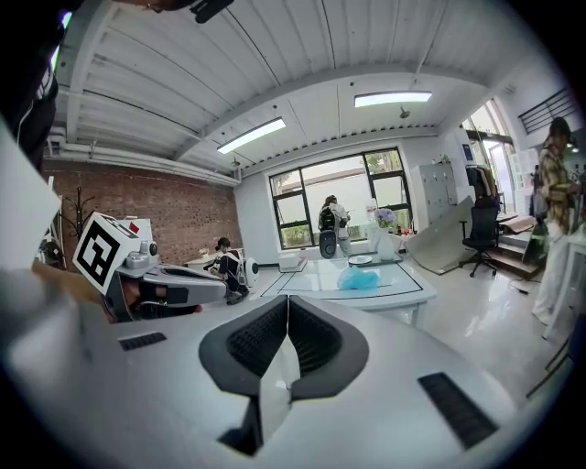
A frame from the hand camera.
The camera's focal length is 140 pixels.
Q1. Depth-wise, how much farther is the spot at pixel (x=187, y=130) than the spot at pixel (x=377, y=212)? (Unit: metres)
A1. Approx. 0.90 meters

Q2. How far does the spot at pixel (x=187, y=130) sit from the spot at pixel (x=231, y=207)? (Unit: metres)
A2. Approx. 2.44 meters

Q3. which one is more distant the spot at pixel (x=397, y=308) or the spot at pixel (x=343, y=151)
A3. The spot at pixel (x=343, y=151)

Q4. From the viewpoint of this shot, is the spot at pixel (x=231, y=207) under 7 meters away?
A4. Yes

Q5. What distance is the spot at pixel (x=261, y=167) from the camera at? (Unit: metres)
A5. Approx. 3.55 meters

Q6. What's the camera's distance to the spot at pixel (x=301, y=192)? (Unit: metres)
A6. Approx. 3.68 meters

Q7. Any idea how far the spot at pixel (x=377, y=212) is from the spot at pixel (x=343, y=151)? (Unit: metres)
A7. Approx. 2.98 meters

